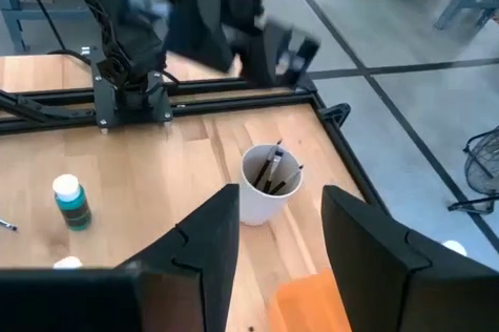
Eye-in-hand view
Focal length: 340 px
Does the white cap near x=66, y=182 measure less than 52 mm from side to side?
yep

